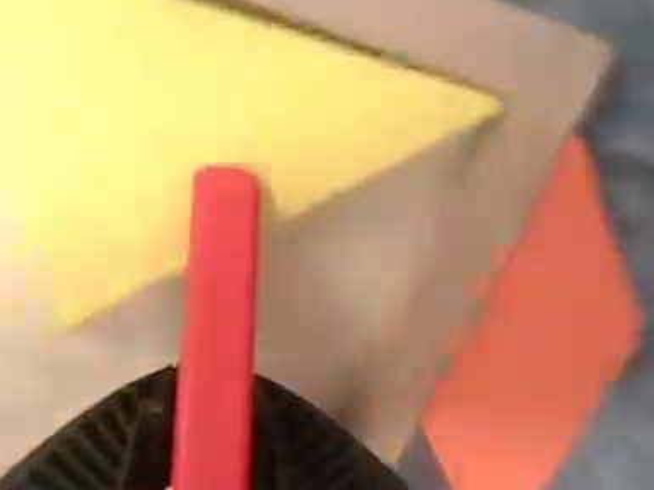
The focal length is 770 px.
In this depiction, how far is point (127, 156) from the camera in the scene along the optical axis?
11.2 centimetres

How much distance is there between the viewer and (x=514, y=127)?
11.0cm

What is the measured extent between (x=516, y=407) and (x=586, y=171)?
0.040m

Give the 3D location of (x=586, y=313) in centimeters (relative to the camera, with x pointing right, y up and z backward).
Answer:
(3.9, -1.0, -12.3)

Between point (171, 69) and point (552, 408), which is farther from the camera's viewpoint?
point (552, 408)

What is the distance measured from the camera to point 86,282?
12.0 centimetres

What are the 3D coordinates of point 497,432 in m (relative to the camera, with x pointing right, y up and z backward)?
(0.028, -0.031, -0.131)

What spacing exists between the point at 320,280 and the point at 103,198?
0.036 metres

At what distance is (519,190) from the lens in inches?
4.48

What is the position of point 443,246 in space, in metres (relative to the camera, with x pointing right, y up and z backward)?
(0.017, 0.000, -0.119)

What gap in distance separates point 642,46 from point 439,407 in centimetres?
6.2

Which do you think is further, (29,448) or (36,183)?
(29,448)

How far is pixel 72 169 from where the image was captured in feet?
0.371

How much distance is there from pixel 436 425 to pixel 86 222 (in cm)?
6.6

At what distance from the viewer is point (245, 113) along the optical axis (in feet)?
0.358

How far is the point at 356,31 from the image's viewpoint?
0.104 m

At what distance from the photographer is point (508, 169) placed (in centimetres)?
11.3

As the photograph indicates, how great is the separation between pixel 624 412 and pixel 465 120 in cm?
6.4

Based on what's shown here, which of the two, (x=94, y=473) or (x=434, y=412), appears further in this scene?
(x=434, y=412)

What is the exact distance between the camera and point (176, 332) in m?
0.126
